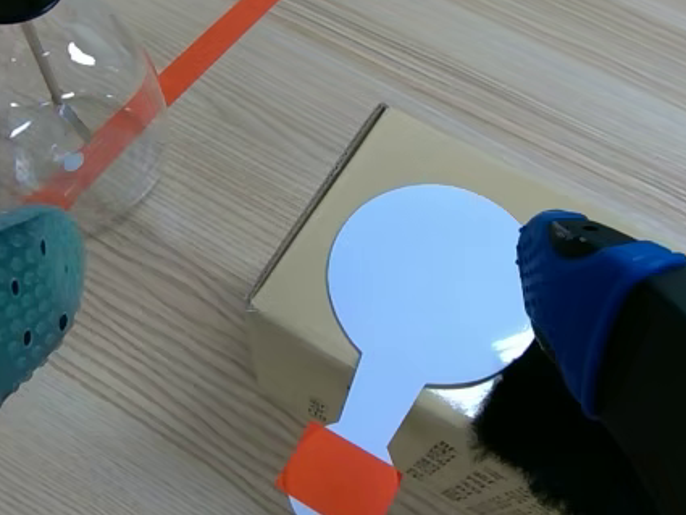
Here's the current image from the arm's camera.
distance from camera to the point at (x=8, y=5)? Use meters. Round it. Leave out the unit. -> 0.22
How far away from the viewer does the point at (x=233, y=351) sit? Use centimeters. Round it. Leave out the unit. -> 30
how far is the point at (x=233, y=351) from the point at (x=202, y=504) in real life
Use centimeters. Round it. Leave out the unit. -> 7
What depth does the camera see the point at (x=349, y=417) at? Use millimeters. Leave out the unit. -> 191
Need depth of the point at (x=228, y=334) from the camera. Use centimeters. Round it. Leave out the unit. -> 30
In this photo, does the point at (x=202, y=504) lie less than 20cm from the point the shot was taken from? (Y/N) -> N
